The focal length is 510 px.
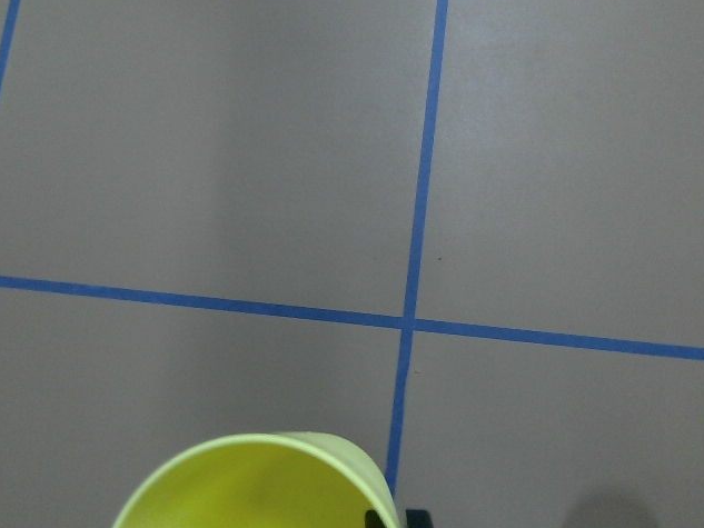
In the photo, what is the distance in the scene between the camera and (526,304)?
422 mm

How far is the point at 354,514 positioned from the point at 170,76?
408 millimetres

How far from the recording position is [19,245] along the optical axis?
0.45 m

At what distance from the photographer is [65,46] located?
47.2cm

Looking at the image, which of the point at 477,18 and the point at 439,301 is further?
the point at 477,18

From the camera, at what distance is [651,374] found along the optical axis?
1.347 ft

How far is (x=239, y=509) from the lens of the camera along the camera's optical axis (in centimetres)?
19.6

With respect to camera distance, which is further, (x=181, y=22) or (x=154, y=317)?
(x=181, y=22)

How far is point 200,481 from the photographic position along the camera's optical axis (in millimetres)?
175

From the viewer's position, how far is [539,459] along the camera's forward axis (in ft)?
1.33

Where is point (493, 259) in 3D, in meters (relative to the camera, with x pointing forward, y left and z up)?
(0.429, -0.118, 0.004)

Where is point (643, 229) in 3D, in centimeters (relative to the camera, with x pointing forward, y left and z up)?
(42.7, -24.4, 2.9)

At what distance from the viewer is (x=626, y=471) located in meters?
0.40

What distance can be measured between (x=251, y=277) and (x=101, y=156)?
0.575 feet

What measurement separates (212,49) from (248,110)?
0.226 ft

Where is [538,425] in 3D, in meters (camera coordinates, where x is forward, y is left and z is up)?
(0.408, -0.149, -0.128)

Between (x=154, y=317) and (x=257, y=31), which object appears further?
(x=257, y=31)

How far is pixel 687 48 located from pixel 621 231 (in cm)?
18.0

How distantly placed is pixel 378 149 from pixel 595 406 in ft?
0.91

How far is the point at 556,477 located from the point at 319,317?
0.23 m

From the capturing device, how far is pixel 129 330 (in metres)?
0.43
